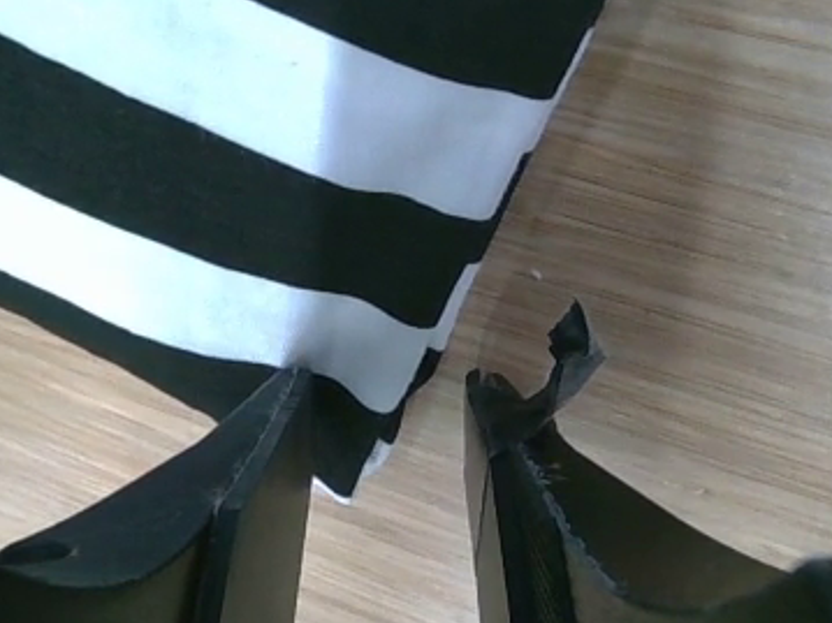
> What is the forward (approach-axis) distance from the jaw tips to the striped cloth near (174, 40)? Reply in plain English.
The gripper's remaining advance to be level with the striped cloth is 2.1 cm.
> how far is the striped cloth off the gripper centerline, left or right? Reply in plain English.
The horizontal offset in the image from the tool tip to the striped cloth is 2.8 cm left.
